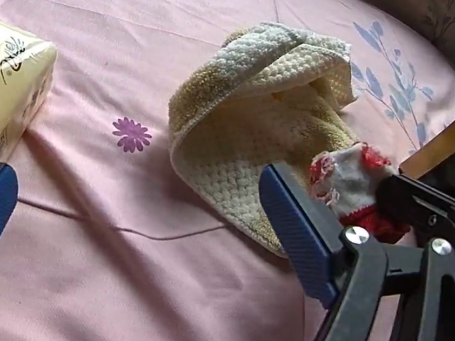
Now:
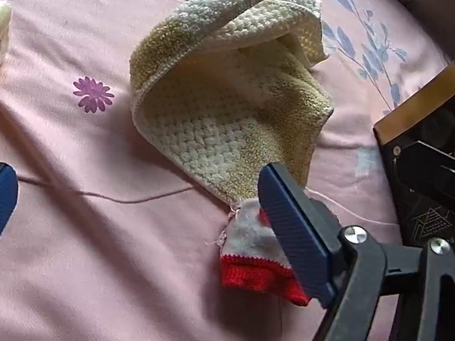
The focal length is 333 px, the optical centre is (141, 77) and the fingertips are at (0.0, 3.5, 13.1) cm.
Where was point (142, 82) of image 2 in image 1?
[181, 125]
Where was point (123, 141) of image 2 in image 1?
[159, 181]
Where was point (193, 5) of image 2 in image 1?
[230, 52]
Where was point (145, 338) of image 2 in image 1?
out of view
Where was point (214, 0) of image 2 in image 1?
[250, 47]
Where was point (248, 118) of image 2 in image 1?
[279, 160]
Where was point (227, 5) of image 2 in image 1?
[263, 52]
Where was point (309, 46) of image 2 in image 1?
[339, 89]
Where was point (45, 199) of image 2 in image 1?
[81, 233]
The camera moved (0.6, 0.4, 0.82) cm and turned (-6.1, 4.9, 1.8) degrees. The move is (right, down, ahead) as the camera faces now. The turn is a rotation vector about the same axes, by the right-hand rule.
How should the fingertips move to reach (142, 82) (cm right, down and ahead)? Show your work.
Match in image 1: (181, 125)
Lens distortion: small
Without the rotation = (181, 125) rotated by (6.1, -4.9, -1.8) degrees = (153, 88)
Disparity in x = 153 − 142 = 11 px
Pixels from centre = 153 − 141 = 12 px
Depth = (focal length × move right − pixels from centre × move ahead) ÷ disparity = (333 × 0.6 − 12 × 0.82) ÷ 11 = (199.8 − 9.84) ÷ 11 = 189.96 ÷ 11 = 17.3 cm
Right of the camera = (x − centre x) × depth ÷ focal length = (142 − 141) × 17.3 ÷ 333 = 0.1 cm
Down from the camera = (y − centre y) × depth ÷ focal length = (82 − 77) × 17.3 ÷ 333 = 0.3 cm
Offset = (right, down, depth) − fingertips = (0.1, 0.3, 17.3) − (0.0, 3.5, 13.1) = (0.1, -3.2, 4.2) cm
Would the fingertips close on that exact spot? no
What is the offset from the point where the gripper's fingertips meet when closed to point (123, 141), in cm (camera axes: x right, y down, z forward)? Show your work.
Match in image 1: (159, 181)
Lens distortion: too large to triangulate
Depth by eye ≈ 18.5 cm
Right of the camera = (x − centre x) × depth ÷ focal length = (123 − 141) × 18.5 ÷ 333 = -1.0 cm
Down from the camera = (y − centre y) × depth ÷ focal length = (141 − 77) × 18.5 ÷ 333 = 3.6 cm
Offset = (right, down, depth) − fingertips = (-1.0, 3.6, 18.5) − (0.0, 3.5, 13.1) = (-1.0, 0.1, 5.4) cm
Would the fingertips close on that exact spot? no
